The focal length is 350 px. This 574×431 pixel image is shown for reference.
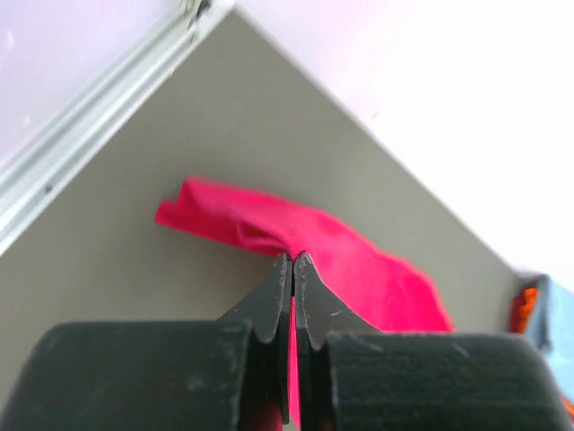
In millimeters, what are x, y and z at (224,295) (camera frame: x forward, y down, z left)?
(468, 106, 89)

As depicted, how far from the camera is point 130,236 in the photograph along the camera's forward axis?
1.400ft

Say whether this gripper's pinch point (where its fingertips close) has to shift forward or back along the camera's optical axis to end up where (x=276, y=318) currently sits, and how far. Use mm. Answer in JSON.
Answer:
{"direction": "back", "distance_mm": 70}

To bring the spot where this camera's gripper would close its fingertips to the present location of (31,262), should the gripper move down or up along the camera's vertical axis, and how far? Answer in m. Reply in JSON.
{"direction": "down", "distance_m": 0.031}

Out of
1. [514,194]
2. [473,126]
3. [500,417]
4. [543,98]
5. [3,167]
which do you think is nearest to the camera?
[500,417]

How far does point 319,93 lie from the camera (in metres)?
0.62

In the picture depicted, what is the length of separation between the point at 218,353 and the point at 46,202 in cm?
45.3

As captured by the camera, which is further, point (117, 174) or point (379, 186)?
point (379, 186)

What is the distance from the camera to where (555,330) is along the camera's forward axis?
2.222 feet

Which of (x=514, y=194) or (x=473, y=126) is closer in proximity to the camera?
(x=473, y=126)

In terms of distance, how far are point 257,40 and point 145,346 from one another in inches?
24.75

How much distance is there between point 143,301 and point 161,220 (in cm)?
10.2

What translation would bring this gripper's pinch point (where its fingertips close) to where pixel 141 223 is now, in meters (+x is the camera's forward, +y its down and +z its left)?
(0.286, -0.010, 0.189)

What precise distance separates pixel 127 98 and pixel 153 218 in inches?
6.69

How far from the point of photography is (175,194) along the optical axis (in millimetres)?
463

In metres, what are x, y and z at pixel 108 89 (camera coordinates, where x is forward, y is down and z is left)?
(0.467, -0.170, 0.246)

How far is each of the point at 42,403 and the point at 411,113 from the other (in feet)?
2.03

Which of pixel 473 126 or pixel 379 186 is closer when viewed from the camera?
pixel 473 126

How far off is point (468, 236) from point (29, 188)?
2.532 feet

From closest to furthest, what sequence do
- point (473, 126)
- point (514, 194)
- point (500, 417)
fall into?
point (500, 417), point (473, 126), point (514, 194)

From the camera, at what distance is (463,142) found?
0.58 metres

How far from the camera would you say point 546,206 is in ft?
1.99

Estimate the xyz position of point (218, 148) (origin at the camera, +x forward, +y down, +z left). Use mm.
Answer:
(507, -98, 106)

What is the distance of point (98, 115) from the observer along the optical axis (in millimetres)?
450

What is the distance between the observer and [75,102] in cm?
44.5

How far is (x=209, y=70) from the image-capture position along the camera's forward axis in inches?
20.73

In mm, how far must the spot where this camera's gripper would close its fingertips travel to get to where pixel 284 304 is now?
60
